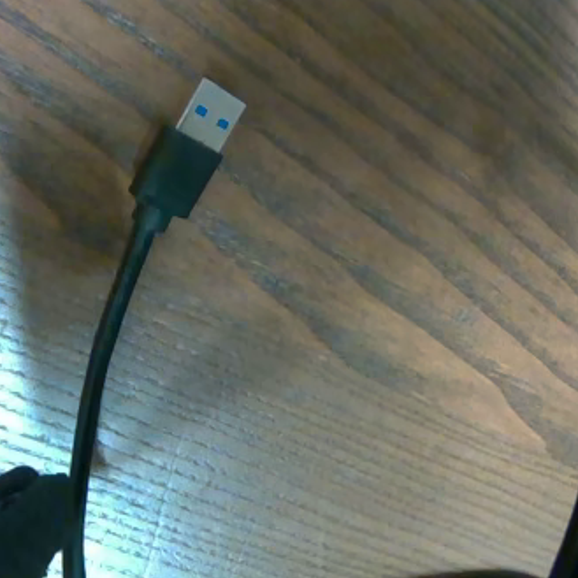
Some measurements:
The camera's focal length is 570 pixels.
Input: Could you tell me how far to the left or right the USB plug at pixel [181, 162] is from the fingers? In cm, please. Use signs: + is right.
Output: -3
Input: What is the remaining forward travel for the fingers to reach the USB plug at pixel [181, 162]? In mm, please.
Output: 57
